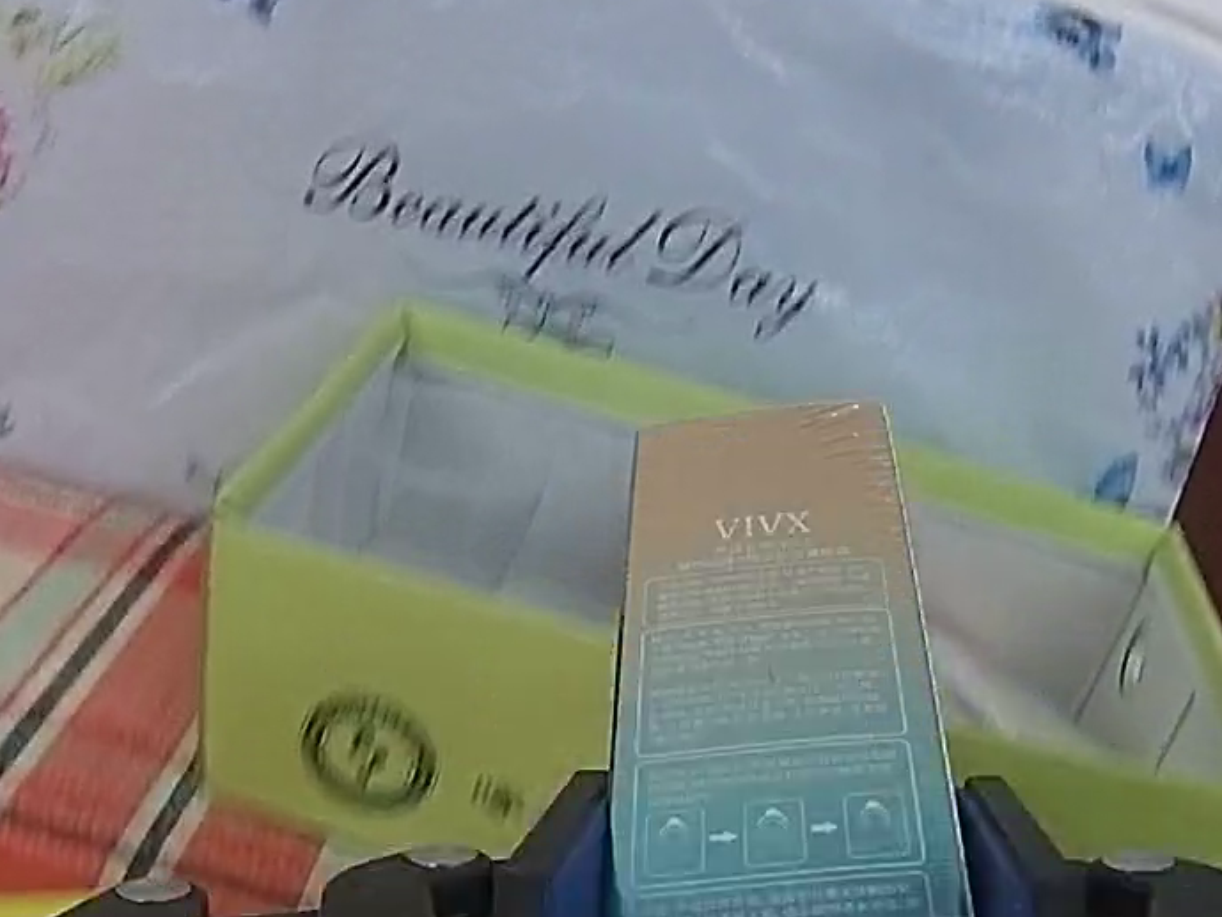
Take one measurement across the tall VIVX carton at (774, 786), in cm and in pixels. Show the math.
Physical size ≈ 3.6 cm
Endpoints: (611, 786), (953, 786)
Size in pixels = 953 − 611 = 342 px
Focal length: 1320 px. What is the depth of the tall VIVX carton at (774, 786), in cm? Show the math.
Depth = focal length × physical size / size in pixels = 1320 × 3.6 / 342 = 13.9 cm
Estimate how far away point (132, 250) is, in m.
0.413
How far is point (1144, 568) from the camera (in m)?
0.455
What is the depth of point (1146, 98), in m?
0.422
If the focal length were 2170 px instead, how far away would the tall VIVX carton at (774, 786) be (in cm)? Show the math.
Depth = focal length × physical size / size in pixels = 2170 × 3.6 / 342 = 22.8 cm
